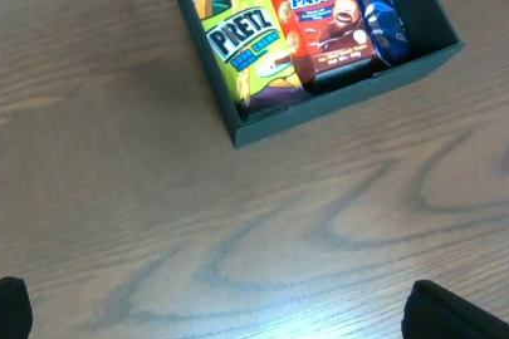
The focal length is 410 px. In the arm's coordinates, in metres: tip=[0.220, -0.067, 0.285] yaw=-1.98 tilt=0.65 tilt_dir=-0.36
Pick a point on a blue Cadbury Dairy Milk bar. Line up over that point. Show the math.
Blue Cadbury Dairy Milk bar: at (383, 23)
Where the gripper would land: (224, 253)
Offset right in the image ≈ 0.149 m
Offset up in the image ≈ 0.213 m
Image right, in the arm's axes = (cos(yaw), sin(yaw)) = (cos(-1.98), sin(-1.98)) = (-0.398, -0.917)
Image up, in the arm's axes = (-sin(yaw), cos(yaw)) = (0.917, -0.398)
Move = offset right * image right + offset up * image up = 0.149 * (-0.398, -0.917) + 0.213 * (0.917, -0.398) = (0.136, -0.221) m
Goal = tip + move = (0.220, -0.067) + (0.136, -0.221) = (0.356, -0.288) m
Length of the move = sqrt(0.136^2 + (-0.221)^2) = 0.259 m
Lined up to begin with (within 0.02 m)? 0.259 >= 0.02, so no
